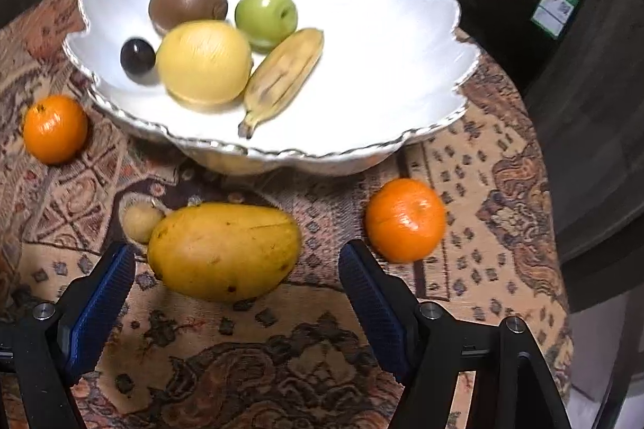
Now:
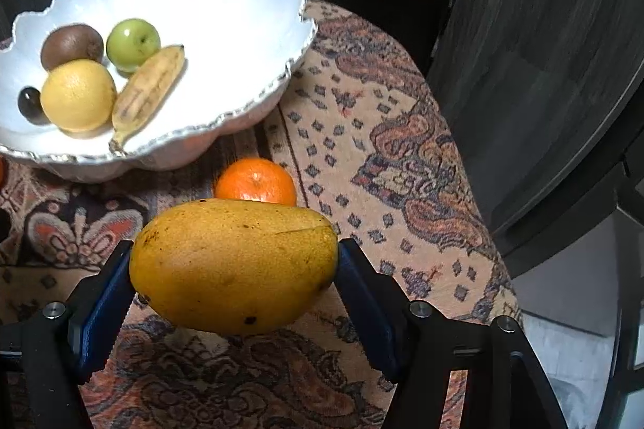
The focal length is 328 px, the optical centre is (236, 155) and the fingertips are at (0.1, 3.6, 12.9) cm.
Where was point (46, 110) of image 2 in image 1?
[163, 71]
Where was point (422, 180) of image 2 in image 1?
[529, 225]
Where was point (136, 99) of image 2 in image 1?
[280, 82]
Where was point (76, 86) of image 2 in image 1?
[216, 51]
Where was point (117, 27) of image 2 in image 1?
out of view
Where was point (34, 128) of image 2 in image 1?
[136, 88]
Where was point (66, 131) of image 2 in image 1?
[180, 99]
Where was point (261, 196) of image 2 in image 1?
[419, 222]
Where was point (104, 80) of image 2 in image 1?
[245, 51]
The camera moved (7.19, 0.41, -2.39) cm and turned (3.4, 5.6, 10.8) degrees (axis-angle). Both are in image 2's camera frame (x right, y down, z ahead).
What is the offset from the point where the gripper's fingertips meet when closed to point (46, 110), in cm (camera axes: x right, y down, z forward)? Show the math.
Same point in image 1: (163, 71)
Lens distortion: too large to triangulate
Estimated depth ≈ 21.7 cm
Right of the camera ≈ -14.4 cm
Down from the camera ≈ -3.4 cm
Offset = (right, down, depth) − fingertips = (-14.4, -3.4, 21.7) − (0.1, 3.6, 12.9) = (-14.5, -7.0, 8.8) cm
Between the fingers? no
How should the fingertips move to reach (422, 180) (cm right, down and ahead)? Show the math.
Same point in image 1: (529, 225)
Lens distortion: too large to triangulate
Estimated depth ≈ 20.5 cm
Right of the camera ≈ 13.2 cm
Down from the camera ≈ 1.8 cm
Offset = (right, down, depth) − fingertips = (13.2, 1.8, 20.5) − (0.1, 3.6, 12.9) = (13.1, -1.8, 7.6) cm
Between the fingers? no
